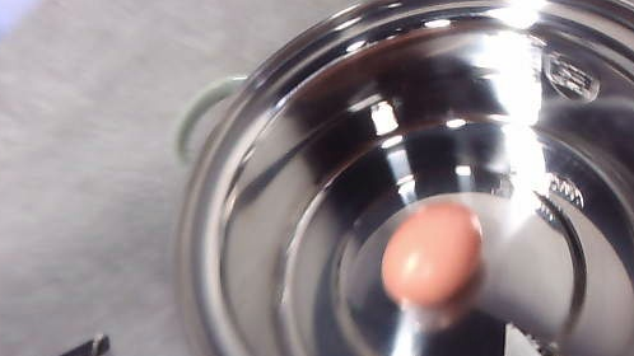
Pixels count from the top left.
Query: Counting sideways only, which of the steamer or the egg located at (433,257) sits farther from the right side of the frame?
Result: The steamer
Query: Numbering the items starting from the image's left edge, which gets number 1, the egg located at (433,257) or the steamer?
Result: The steamer
